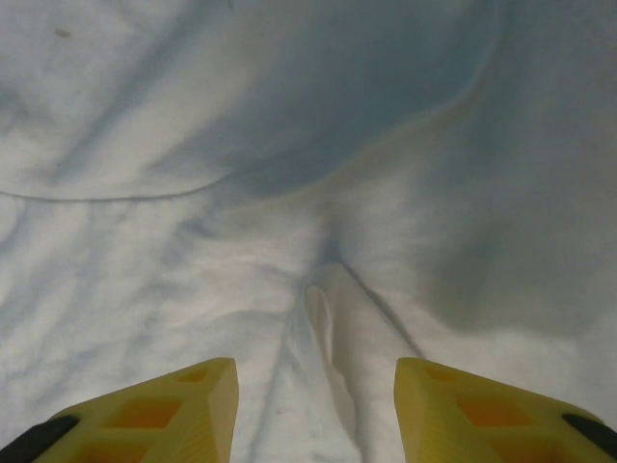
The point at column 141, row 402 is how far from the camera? 2.8 inches
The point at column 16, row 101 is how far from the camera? 5.2 inches
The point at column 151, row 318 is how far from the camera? 5.8 inches
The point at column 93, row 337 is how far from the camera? 6.4 inches
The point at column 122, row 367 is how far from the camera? 6.5 inches
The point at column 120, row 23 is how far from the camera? 4.3 inches
